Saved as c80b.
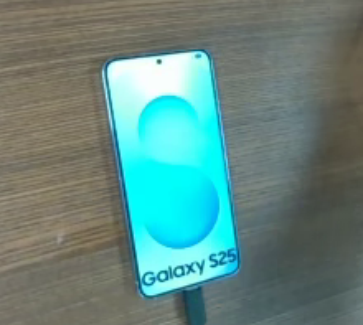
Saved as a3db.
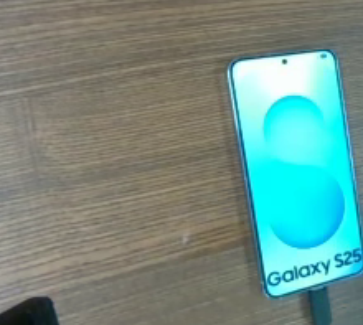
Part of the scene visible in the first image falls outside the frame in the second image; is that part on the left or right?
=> Right.
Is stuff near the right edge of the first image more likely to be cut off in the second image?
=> Yes.
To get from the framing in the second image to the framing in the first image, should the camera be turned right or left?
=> Right.
